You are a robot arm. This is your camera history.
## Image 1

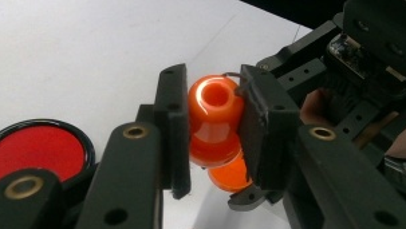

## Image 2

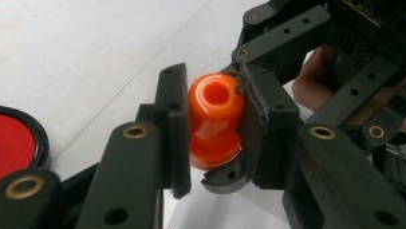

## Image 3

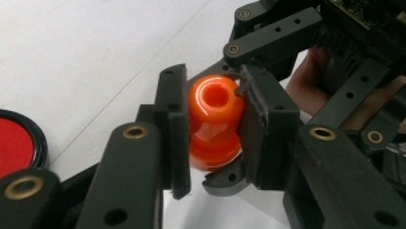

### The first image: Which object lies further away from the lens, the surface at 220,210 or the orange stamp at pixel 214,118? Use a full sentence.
Given the surface at 220,210 and the orange stamp at pixel 214,118, the farther one from the lens is the surface at 220,210.

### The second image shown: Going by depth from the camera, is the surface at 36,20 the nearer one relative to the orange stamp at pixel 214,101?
nope

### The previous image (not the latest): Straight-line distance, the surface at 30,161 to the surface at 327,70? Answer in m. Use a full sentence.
The segment joining the surface at 30,161 and the surface at 327,70 has a length of 0.175 meters.

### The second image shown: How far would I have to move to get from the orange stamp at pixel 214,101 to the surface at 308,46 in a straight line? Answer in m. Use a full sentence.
Between the orange stamp at pixel 214,101 and the surface at 308,46, the distance is 0.070 meters.

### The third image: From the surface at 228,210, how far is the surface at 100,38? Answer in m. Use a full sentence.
The segment joining the surface at 228,210 and the surface at 100,38 has a length of 0.183 meters.

